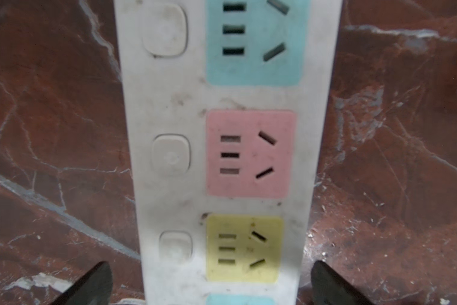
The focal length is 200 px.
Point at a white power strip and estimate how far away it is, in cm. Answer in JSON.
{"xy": [226, 45], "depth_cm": 7.1}
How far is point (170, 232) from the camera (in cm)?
9.2
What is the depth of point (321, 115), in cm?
7.6
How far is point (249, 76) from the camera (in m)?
0.073
